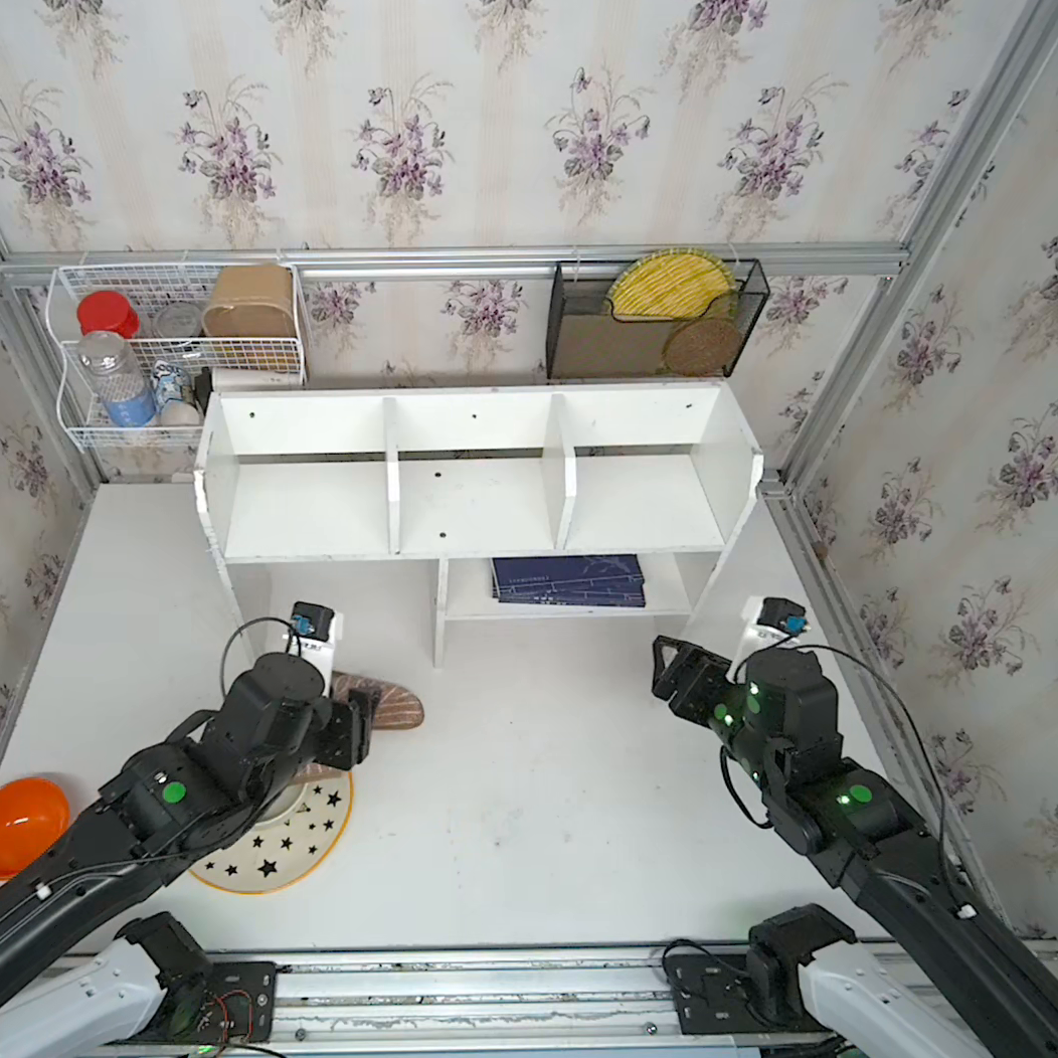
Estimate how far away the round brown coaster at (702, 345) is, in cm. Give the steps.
Real span ≈ 10.3 cm
Endpoints: (664, 345), (740, 345)
Span in the image = 740 - 664 = 76 px
Focal length ≈ 730 px
Distance = focal length × real span / span in the image = 730 × 10.3 / 76 = 98.9 cm
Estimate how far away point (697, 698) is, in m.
0.71
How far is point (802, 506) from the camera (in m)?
1.27
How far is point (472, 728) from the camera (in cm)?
93.9
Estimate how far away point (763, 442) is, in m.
1.25
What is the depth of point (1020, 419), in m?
0.86
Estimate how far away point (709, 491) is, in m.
0.87
